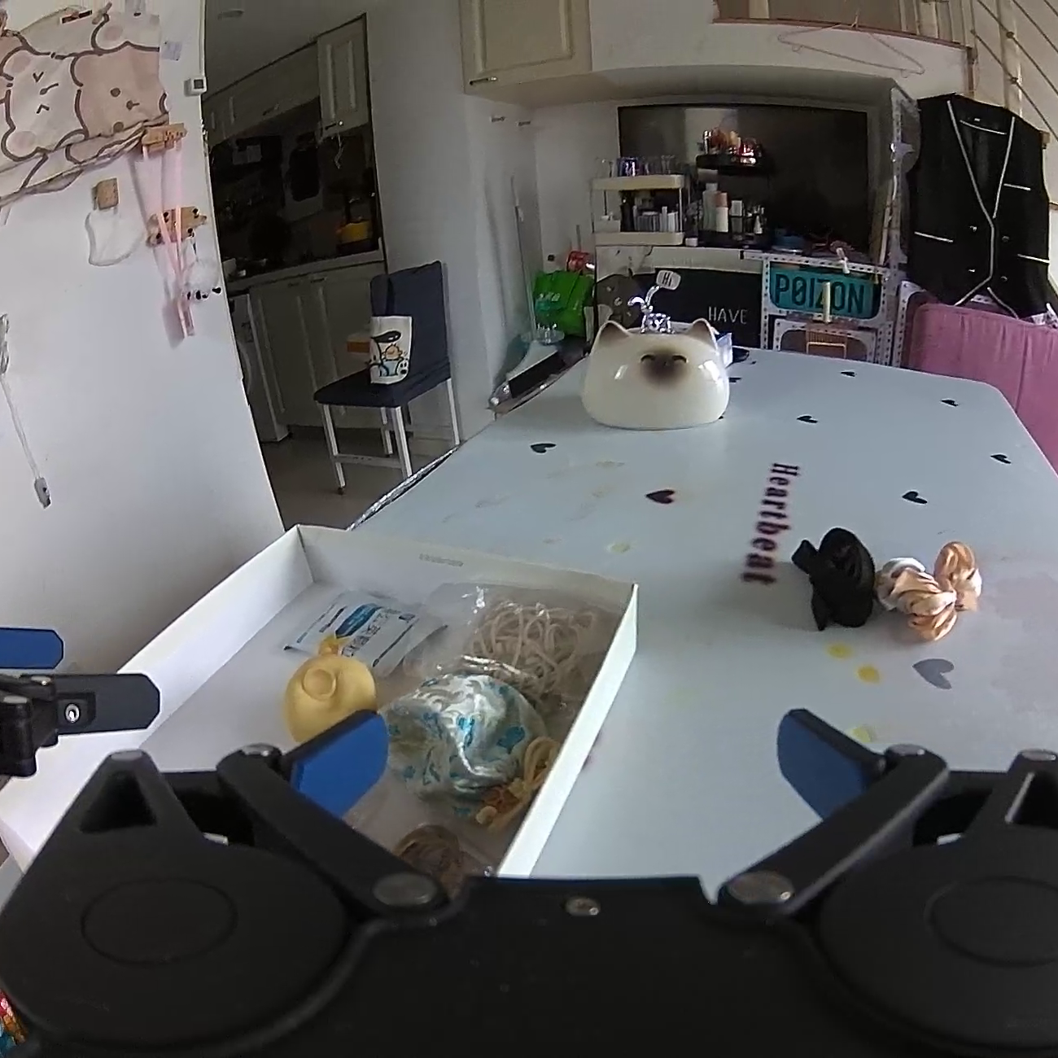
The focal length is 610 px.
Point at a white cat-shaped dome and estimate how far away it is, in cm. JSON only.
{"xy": [657, 382], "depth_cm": 64.9}
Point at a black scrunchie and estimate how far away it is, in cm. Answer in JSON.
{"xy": [838, 579], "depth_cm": 38.1}
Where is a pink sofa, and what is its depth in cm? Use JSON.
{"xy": [1014, 382], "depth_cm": 137.6}
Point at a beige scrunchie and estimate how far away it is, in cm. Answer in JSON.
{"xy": [930, 589], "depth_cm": 35.5}
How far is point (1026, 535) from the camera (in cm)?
46.2
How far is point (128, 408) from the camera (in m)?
0.966
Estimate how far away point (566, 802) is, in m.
0.281
